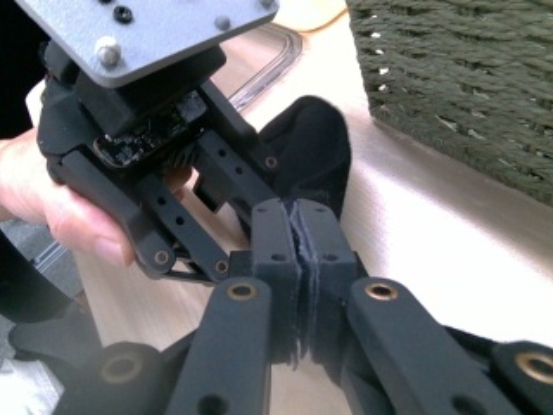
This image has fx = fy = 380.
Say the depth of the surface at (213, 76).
Approx. 31.0 cm.
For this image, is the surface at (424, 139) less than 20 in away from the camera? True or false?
True.
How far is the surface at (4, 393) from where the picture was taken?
Approx. 27.2 cm.
